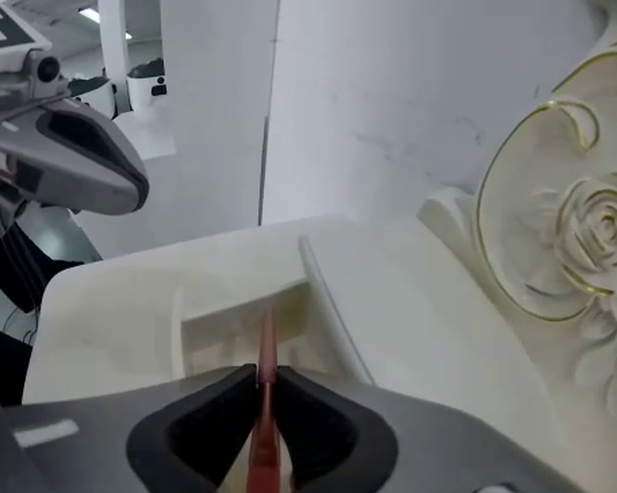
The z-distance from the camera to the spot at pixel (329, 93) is 0.31 meters.
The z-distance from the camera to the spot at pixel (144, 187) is 0.10 meters.
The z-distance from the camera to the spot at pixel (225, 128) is 0.47 meters.
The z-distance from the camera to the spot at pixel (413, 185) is 0.23 meters.
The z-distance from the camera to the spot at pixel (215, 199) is 0.59 meters.
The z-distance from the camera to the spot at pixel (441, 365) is 0.09 meters.
